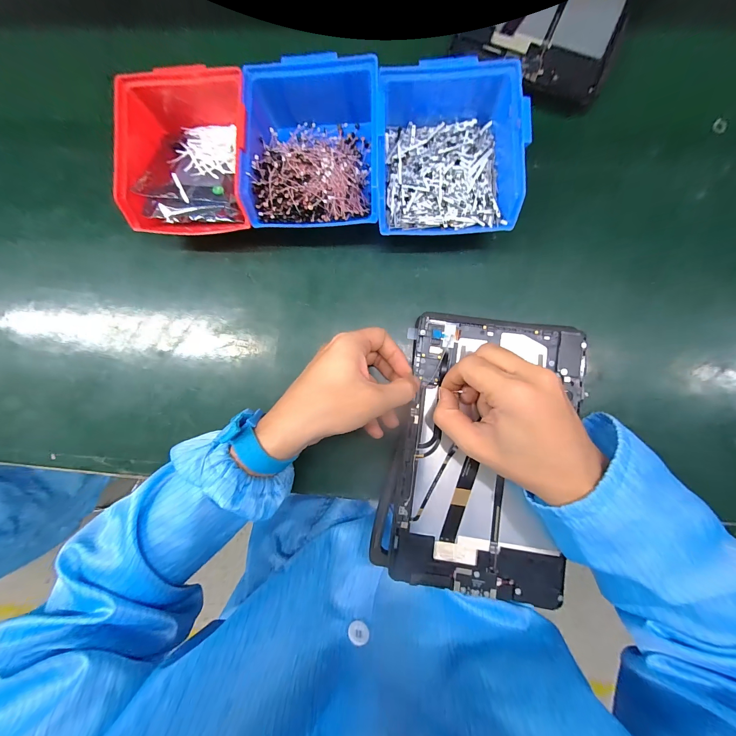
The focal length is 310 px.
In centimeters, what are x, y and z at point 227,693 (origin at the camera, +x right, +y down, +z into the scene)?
(-9.0, 20.9, 20.2)

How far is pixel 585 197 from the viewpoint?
320mm

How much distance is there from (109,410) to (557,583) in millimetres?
466

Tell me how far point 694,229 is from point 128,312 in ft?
1.895

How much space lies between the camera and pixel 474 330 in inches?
11.61

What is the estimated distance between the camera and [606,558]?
227 mm

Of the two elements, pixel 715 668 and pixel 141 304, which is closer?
pixel 715 668

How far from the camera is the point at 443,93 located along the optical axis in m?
0.307

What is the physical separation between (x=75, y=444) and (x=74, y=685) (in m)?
0.226

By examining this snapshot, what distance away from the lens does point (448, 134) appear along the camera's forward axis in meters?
0.316

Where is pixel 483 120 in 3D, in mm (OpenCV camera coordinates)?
(117, -252, 320)

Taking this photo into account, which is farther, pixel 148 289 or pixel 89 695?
pixel 148 289

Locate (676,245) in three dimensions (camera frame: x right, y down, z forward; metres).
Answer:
(0.296, -0.118, 0.302)

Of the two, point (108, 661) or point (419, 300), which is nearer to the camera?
point (108, 661)

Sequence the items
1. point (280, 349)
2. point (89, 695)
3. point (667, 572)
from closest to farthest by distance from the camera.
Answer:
1. point (89, 695)
2. point (667, 572)
3. point (280, 349)

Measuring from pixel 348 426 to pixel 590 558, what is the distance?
0.201m

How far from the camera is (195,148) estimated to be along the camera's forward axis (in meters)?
0.319

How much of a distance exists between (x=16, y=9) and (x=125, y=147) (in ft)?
4.642

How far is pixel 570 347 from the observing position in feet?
0.934

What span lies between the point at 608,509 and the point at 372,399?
17.7 cm

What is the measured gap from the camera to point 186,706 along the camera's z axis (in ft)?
0.603

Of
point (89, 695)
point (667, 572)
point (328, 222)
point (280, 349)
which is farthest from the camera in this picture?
point (280, 349)

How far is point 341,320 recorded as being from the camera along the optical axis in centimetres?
33.3
